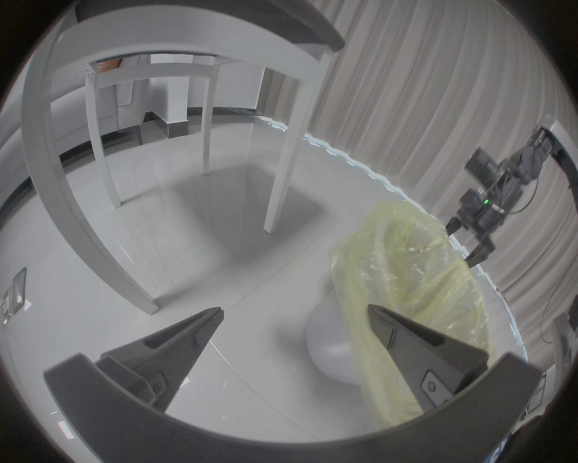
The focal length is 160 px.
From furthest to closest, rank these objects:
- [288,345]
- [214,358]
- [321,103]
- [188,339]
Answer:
[321,103]
[288,345]
[214,358]
[188,339]

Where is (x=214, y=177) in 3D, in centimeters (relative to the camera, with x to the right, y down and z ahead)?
(-28.5, -20.6, 53.8)

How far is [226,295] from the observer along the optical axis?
0.929 feet

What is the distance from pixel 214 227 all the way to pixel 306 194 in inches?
15.38

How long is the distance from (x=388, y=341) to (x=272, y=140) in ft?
4.21

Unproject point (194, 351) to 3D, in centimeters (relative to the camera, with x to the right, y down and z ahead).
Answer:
(-4.7, 5.9, 5.8)

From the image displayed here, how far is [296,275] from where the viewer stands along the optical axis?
36.1 centimetres

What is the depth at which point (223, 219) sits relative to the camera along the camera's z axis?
0.42 meters

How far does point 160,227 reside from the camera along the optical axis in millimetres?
333

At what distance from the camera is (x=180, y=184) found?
46.4 centimetres

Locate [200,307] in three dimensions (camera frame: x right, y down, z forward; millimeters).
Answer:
(-168, 142, 252)

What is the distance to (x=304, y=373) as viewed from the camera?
220 mm

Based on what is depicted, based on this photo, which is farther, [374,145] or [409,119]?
[374,145]

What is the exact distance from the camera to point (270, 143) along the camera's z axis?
39.58 inches

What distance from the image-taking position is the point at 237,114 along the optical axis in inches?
61.44

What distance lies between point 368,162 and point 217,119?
4.939 ft

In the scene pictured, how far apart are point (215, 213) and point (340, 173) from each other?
0.83m

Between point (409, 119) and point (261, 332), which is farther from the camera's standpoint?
point (409, 119)

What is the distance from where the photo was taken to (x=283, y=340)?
0.26m

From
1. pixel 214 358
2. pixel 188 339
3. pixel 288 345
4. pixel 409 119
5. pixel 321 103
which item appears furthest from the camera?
pixel 321 103

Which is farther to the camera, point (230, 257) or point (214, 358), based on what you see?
point (230, 257)

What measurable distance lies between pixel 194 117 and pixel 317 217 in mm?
1616

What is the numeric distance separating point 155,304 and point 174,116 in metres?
1.04
